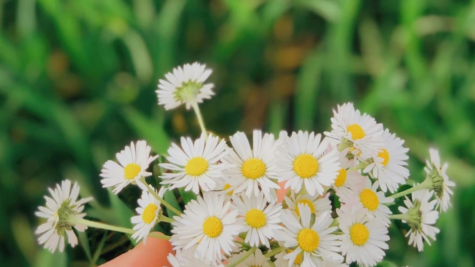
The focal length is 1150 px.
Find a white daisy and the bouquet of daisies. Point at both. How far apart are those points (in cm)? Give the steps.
White daisy: pixel (61, 217), depth: about 36.1 cm
Bouquet of daisies: pixel (268, 223), depth: about 33.8 cm
Gap across the image: about 6.4 cm
Depth gap = 36.1 - 33.8 = 2.3 cm
Total distance = sqrt(gap across the image^2 + depth gap^2) = sqrt(6.4^2 + 2.3^2) = 6.8 cm
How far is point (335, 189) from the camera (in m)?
0.34
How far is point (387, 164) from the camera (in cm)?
35.4
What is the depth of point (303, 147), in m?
0.35
